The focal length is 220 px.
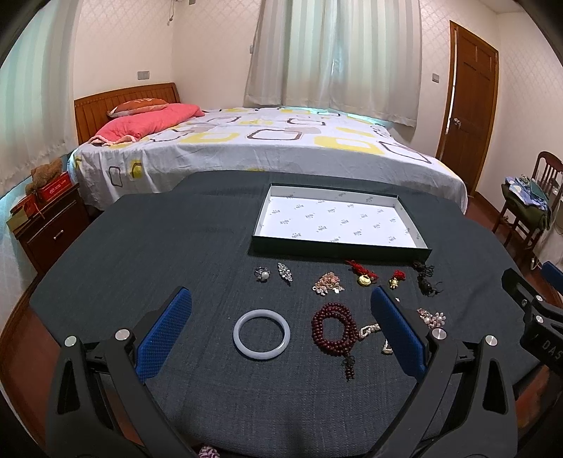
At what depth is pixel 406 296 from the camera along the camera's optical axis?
0.288 m

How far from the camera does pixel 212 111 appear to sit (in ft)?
5.783

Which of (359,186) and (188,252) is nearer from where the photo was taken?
(188,252)

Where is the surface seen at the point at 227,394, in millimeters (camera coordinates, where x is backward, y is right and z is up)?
(-178, -59, -179)

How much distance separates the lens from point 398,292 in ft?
0.971

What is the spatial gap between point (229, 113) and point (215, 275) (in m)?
1.687

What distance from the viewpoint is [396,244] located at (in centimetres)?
39.0

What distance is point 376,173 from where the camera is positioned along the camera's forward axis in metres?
0.671

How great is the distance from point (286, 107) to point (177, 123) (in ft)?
3.347

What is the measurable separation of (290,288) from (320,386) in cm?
15.0

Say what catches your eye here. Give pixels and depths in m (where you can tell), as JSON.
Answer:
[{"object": "white jade bangle", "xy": [262, 333]}, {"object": "black cord pendant", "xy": [424, 282]}, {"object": "nightstand", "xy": [46, 222]}, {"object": "bed", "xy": [264, 148], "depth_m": 0.705}, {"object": "dark red bead bracelet", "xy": [333, 329]}, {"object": "round table", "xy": [158, 246], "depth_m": 0.365}]

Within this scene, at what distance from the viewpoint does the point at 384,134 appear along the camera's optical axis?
1263 mm

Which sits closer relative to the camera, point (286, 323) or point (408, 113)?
point (286, 323)

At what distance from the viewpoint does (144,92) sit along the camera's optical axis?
136.8 centimetres

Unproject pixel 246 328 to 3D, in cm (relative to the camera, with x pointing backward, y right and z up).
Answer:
(-25.1, -4.4, -12.7)

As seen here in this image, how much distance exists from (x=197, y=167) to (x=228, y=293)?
60.0 cm

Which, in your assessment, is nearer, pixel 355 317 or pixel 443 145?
pixel 355 317

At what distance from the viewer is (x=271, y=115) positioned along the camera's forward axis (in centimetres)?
144.3
